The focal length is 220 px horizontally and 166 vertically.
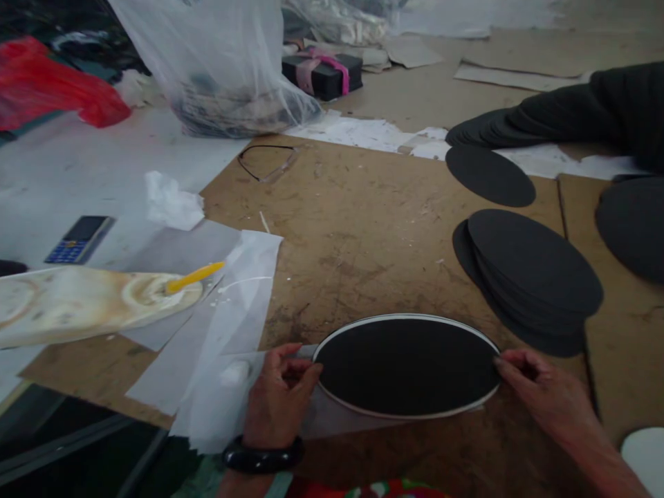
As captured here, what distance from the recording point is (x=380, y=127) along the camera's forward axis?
0.531 meters

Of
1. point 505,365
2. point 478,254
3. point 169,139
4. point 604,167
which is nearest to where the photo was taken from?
point 505,365

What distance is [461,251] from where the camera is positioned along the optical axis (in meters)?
0.346

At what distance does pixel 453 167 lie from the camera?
44.1 centimetres

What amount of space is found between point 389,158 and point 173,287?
0.509 m

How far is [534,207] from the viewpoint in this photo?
0.365 meters

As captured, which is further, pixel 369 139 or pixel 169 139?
pixel 169 139

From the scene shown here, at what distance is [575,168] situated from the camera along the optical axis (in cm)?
38.8

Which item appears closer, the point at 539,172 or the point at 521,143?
the point at 539,172

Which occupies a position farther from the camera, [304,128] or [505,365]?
[304,128]

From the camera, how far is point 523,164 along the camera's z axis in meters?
0.416

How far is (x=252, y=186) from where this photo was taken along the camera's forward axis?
0.485 meters

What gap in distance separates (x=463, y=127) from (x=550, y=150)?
21.5cm

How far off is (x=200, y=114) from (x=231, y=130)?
6.2 centimetres

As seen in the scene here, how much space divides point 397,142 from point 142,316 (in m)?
0.652

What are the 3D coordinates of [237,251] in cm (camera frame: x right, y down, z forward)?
(-15.9, 0.5, 40.3)

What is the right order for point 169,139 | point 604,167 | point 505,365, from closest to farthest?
point 505,365 → point 604,167 → point 169,139

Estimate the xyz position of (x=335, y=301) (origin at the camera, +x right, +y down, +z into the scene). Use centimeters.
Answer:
(0.9, 11.0, 35.1)

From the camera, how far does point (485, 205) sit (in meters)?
0.387

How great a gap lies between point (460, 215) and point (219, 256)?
45.2 cm

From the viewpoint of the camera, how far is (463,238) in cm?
35.0

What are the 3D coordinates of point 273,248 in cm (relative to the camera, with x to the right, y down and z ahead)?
(-9.5, -0.2, 38.8)

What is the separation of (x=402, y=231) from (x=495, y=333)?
257mm
